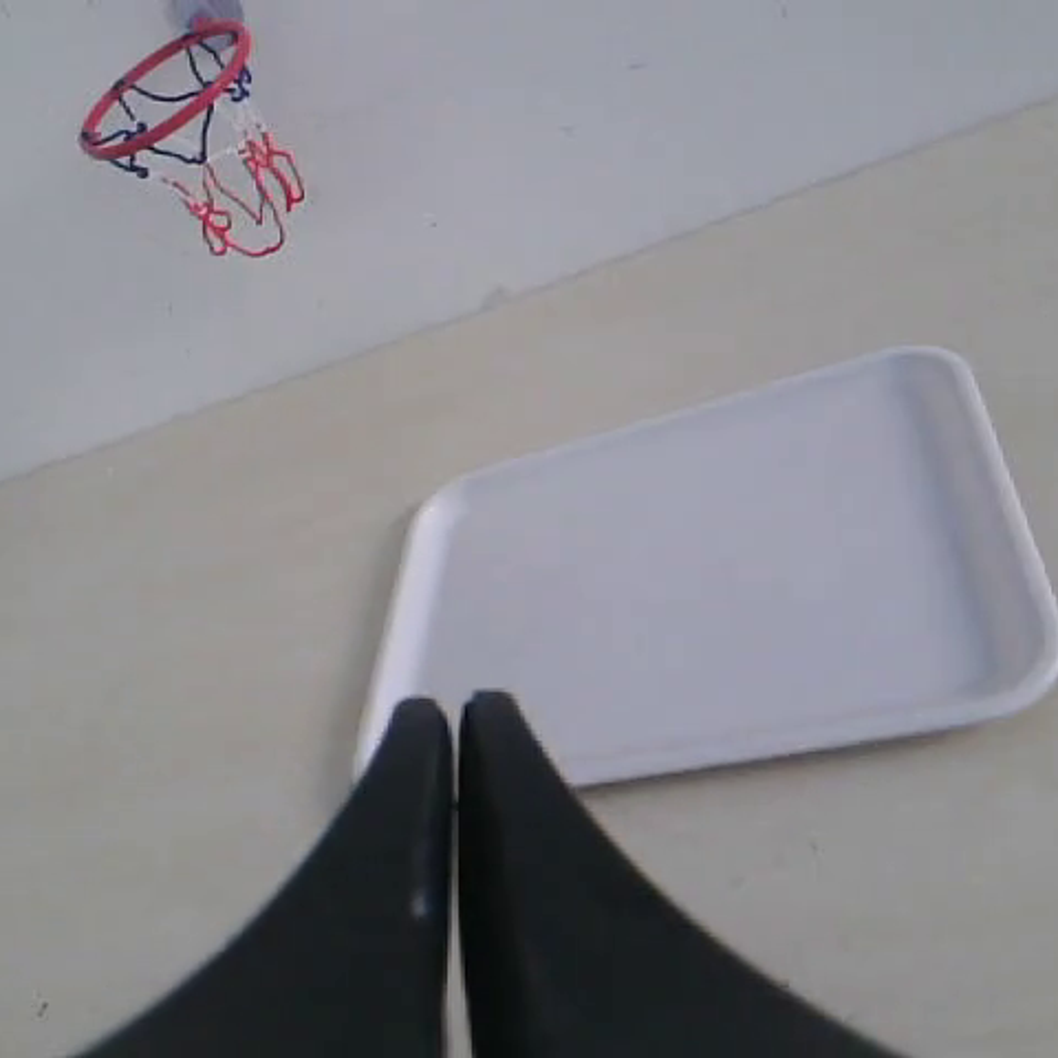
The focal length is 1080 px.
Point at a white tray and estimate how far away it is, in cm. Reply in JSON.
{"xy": [790, 567], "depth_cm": 42.2}
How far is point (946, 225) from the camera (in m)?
0.539
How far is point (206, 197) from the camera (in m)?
0.679
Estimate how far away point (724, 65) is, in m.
0.588
